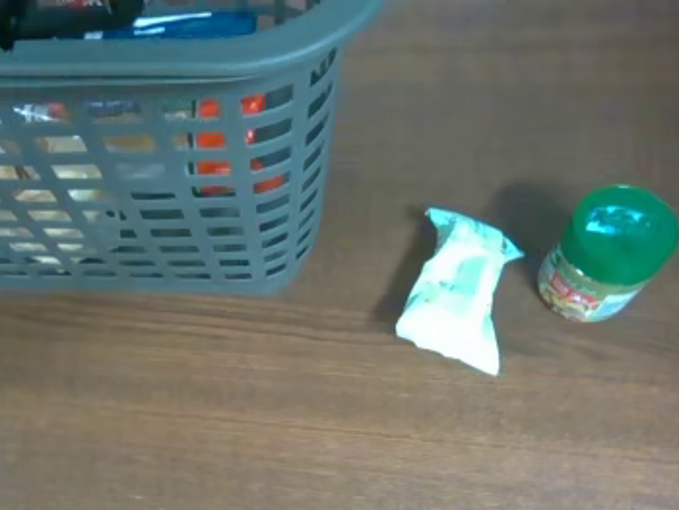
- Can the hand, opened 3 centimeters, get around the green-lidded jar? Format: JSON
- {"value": false}
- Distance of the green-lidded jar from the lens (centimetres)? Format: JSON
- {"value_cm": 40.5}
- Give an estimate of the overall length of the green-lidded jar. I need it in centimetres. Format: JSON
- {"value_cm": 9.9}
